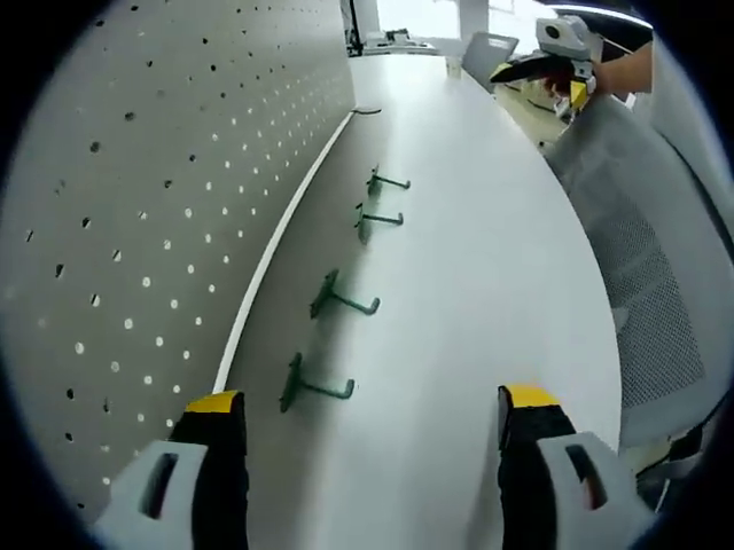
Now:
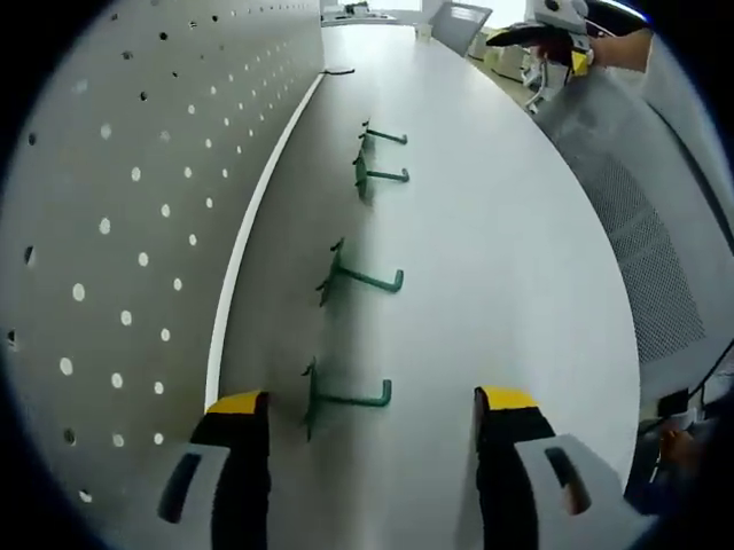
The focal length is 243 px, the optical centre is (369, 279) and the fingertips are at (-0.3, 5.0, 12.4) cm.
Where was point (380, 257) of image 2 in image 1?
[365, 286]
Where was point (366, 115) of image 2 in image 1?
[377, 160]
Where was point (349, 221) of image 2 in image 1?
[346, 256]
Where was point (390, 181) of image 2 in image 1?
[385, 224]
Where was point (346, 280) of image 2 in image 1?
[335, 301]
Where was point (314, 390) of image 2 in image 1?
[296, 378]
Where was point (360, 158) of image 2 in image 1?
[362, 203]
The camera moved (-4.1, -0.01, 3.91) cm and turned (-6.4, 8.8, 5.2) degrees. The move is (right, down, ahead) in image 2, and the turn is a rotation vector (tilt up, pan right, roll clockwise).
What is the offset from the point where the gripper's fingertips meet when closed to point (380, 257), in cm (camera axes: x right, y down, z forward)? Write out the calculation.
In image 1: (365, 286)
Lens distortion: small
Corrected for the turn = (365, 286) rotated by (6.4, -8.8, -5.2) degrees = (327, 261)
Shift in x = 327 - 380 = -53 px
Pixels from centre = 327 - 369 = -42 px
Depth = (focal length · move right - pixels from centre · move ahead) / shift = (243 · (-4.1) - (-42) · 3.91) / (-53) = (-996.3 - (-164.22)) / (-53) = -832.08 / (-53) = 15.7 cm
Right of the camera = (x - centre x) · depth / focal length = (380 - 369) · 15.7 / 243 = 0.7 cm
Down from the camera = (y - centre y) · depth / focal length = (257 - 279) · 15.7 / 243 = -1.4 cm
Offset = (right, down, depth) - fingertips = (0.7, -1.4, 15.7) - (-0.3, 5.0, 12.4) = (1.0, -6.4, 3.3) cm
Is that point where the fingertips would close? no
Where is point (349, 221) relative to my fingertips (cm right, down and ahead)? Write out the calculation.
In image 1: (346, 256)
Lens distortion: small
Corrected for the turn = (346, 256) rotated by (6.4, -8.8, -5.2) degrees = (303, 231)
Shift in x = 303 - 349 = -46 px
Pixels from centre = 303 - 369 = -66 px
Depth = (focal length · move right - pixels from centre · move ahead) / shift = (243 · (-4.1) - (-66) · 3.91) / (-46) = (-996.3 - (-258.06)) / (-46) = -738.24 / (-46) = 16.0 cm
Right of the camera = (x - centre x) · depth / focal length = (349 - 369) · 16.0 / 243 = -1.3 cm
Down from the camera = (y - centre y) · depth / focal length = (221 - 279) · 16.0 / 243 = -3.8 cm
Offset = (right, down, depth) - fingertips = (-1.3, -3.8, 16.0) - (-0.3, 5.0, 12.4) = (-1.0, -8.8, 3.6) cm
Is that point where the fingertips would close? no
